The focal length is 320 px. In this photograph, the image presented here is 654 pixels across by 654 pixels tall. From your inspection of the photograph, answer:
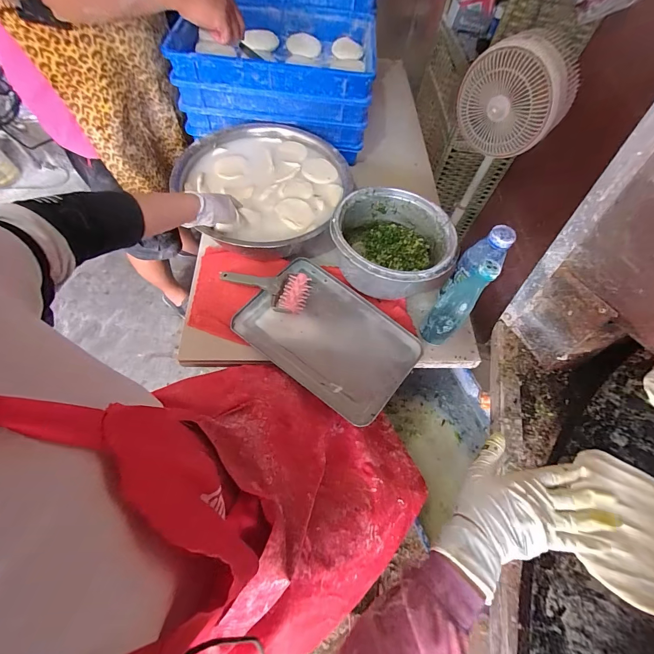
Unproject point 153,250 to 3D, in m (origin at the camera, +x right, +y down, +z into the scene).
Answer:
(-0.578, -0.255, 1.064)

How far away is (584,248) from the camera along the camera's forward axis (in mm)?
393

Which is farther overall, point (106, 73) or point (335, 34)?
point (335, 34)

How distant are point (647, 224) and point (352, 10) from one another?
938 millimetres

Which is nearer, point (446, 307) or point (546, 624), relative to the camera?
point (546, 624)

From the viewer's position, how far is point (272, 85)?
737 millimetres

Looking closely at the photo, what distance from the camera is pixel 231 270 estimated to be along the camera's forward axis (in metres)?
0.709

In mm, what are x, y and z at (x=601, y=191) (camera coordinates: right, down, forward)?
(293, -145, 343)

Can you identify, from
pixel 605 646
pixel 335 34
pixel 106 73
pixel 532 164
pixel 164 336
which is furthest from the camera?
pixel 164 336

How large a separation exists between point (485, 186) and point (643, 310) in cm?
121.4

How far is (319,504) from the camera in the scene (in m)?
0.489

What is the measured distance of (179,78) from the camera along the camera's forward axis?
2.441 feet

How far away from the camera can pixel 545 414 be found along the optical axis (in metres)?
0.511

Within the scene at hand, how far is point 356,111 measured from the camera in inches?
30.23

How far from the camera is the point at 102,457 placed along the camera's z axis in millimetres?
209

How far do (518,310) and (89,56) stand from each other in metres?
0.997

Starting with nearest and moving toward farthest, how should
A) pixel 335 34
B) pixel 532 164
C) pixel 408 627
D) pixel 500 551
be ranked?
pixel 408 627 → pixel 500 551 → pixel 335 34 → pixel 532 164

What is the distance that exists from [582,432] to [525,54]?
2.568 ft

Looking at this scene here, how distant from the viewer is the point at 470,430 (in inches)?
33.29

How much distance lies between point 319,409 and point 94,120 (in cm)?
84.6

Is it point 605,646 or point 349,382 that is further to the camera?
point 349,382

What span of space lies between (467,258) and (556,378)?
0.829ft

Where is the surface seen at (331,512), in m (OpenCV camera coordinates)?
(0.007, 0.282, 0.486)
